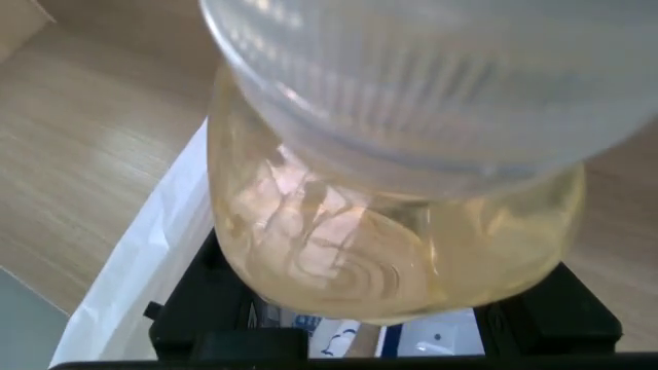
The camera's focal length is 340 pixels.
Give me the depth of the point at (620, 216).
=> about 30.4 cm
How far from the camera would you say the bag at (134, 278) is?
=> about 22.5 cm
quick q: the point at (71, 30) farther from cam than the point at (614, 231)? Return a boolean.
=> true
